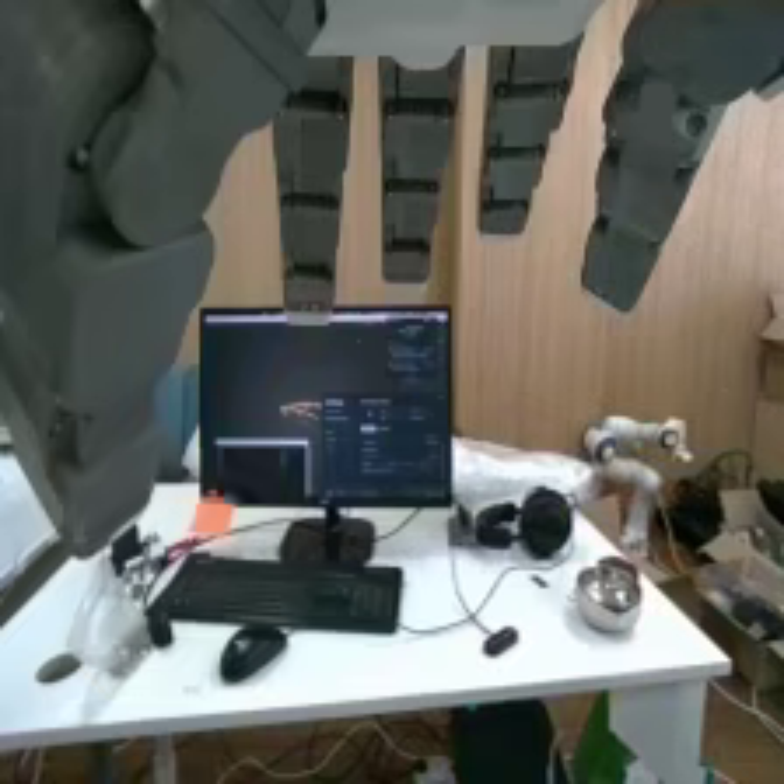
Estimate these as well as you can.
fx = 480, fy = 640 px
Operator: In the real world, how wide is the metal bowl? Tell me briefly.
Robot: Close to 10.5 cm.
Operator: Identify whichever of the monitor and the metal bowl lies farther from the camera. Answer in a sentence.
Robot: The monitor is the more distant one.
